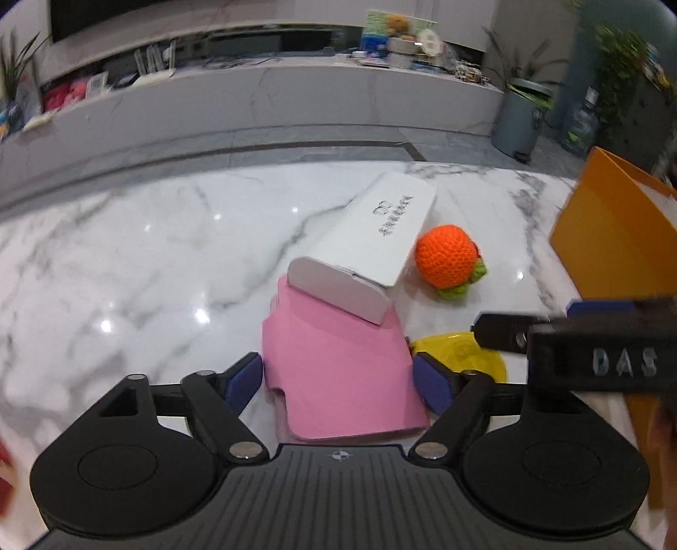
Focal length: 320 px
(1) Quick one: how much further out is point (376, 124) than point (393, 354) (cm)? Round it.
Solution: around 124 cm
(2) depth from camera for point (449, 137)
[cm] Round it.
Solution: around 143 cm
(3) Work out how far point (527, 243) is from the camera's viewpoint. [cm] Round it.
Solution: around 26 cm
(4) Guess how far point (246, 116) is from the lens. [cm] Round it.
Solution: around 122 cm
